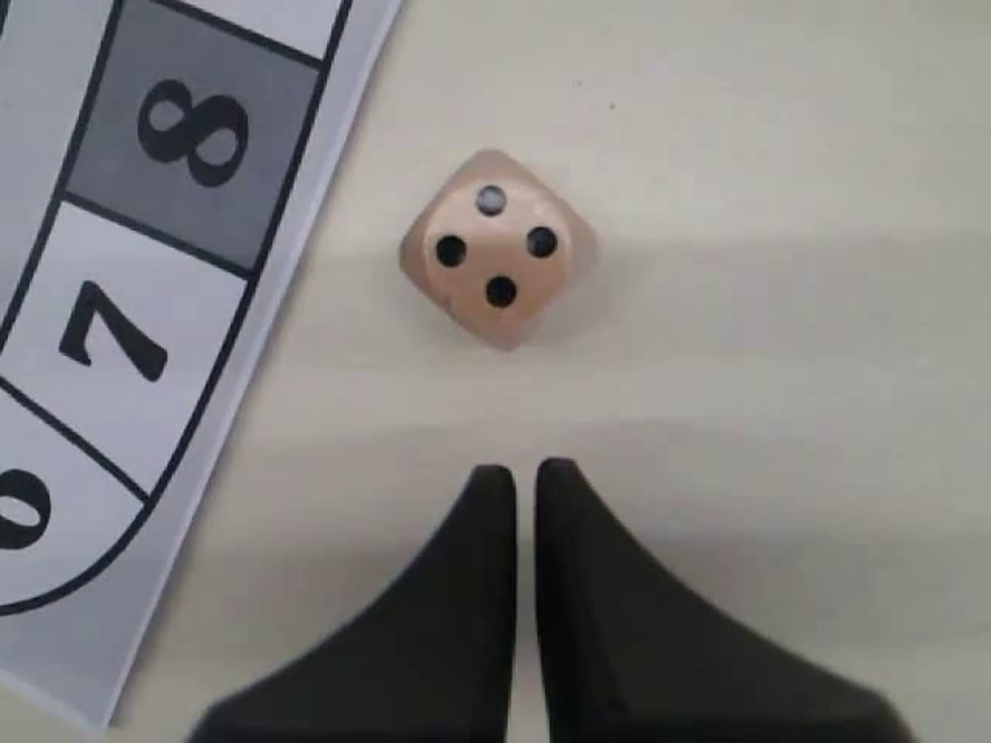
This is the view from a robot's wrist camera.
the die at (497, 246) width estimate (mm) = 28
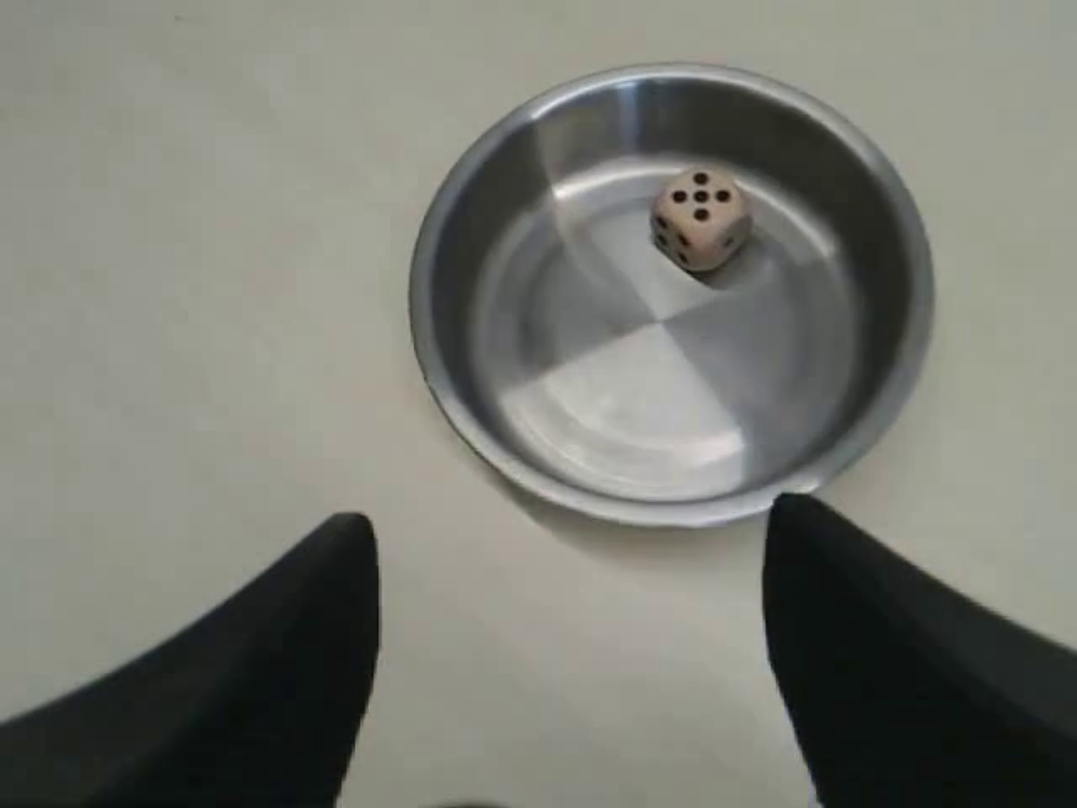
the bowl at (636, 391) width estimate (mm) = 177
